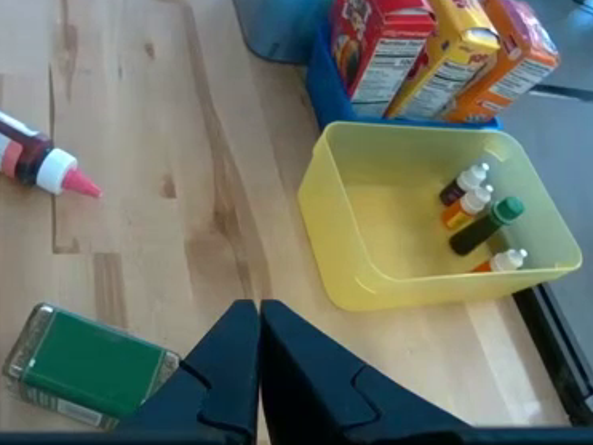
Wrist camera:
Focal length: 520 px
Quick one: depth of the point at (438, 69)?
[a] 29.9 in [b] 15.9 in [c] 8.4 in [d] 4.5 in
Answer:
b
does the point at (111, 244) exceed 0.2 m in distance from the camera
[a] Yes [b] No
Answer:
a
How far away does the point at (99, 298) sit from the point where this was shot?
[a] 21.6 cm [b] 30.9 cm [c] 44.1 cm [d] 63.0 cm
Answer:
b
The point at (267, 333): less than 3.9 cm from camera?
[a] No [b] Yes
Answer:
a
